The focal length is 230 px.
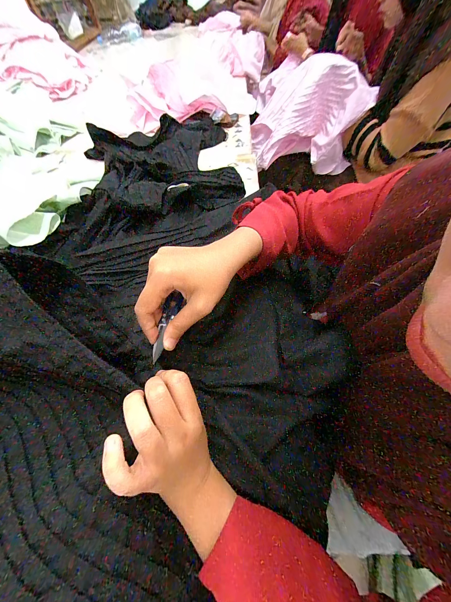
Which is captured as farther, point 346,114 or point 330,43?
point 330,43

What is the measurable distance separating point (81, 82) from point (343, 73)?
1162 millimetres

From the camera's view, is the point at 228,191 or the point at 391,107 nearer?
the point at 228,191

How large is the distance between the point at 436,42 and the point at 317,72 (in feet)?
0.986

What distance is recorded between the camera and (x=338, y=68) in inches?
25.17

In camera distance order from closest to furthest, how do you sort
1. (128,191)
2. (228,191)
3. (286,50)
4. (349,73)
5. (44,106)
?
(128,191)
(228,191)
(349,73)
(44,106)
(286,50)

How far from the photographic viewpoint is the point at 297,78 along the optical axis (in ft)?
2.408

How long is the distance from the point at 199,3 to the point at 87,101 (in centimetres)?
154.1

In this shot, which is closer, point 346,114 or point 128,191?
point 128,191

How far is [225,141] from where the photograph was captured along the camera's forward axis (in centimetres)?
70.1

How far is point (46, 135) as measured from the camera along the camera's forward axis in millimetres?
744

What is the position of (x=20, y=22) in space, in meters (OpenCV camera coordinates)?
(-0.818, -1.107, 0.913)

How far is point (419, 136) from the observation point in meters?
0.659

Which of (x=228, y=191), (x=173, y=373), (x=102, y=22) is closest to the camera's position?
(x=173, y=373)

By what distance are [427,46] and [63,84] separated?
1.334 m

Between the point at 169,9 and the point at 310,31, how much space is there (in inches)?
61.27

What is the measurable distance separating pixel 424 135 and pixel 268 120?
1.575 ft

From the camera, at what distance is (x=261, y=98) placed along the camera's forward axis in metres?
1.135

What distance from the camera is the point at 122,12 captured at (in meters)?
1.513

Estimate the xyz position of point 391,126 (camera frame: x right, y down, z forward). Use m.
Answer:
(0.477, -0.502, 0.659)

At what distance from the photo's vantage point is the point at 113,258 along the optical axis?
39.6 cm

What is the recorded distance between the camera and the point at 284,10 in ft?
3.459

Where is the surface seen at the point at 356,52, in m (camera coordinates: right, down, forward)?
(0.399, -0.756, 0.699)
